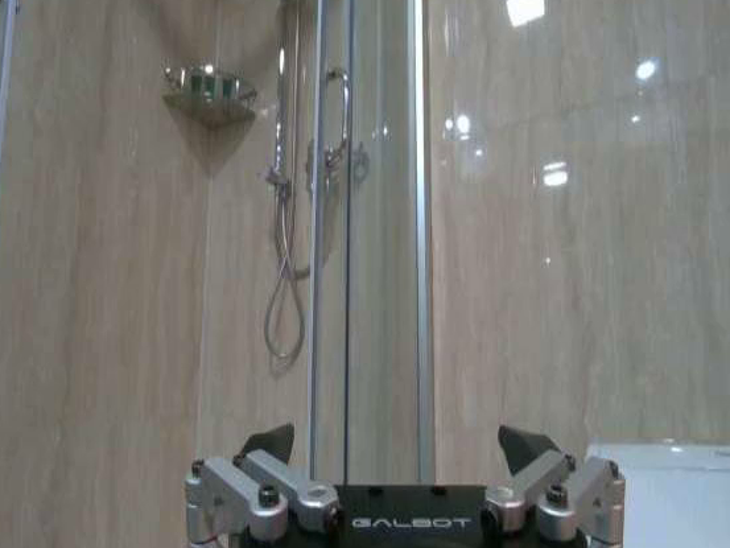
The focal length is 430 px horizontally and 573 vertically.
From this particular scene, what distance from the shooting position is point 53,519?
1072 millimetres

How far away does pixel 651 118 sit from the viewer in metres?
0.933

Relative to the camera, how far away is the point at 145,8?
1.412 meters

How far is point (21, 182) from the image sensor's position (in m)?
1.068

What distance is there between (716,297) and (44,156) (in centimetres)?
155.9

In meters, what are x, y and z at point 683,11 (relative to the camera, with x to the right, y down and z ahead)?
(0.696, -0.430, 0.936)

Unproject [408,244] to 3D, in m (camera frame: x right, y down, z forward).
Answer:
(0.117, -0.057, 1.150)

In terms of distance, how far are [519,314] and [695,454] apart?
0.417 meters

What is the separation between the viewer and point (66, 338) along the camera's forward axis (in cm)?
113.2

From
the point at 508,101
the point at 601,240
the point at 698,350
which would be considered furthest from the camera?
the point at 508,101

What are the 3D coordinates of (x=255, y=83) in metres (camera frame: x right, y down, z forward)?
(-0.385, -0.502, 1.545)

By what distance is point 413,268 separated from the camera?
1.131 m

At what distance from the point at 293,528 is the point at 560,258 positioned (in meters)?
0.978

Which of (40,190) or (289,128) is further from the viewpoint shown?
(289,128)

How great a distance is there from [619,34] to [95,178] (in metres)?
1.383

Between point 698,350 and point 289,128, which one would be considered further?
point 289,128

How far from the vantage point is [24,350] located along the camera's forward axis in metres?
1.047

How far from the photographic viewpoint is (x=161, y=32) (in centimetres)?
145.4

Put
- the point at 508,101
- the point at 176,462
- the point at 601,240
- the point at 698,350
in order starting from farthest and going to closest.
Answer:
the point at 176,462 > the point at 508,101 > the point at 601,240 > the point at 698,350

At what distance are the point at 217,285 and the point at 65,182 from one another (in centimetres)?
48.5

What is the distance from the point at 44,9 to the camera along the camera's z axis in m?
1.144

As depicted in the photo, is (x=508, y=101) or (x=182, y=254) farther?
(x=182, y=254)

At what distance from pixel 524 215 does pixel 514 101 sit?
9.08 inches
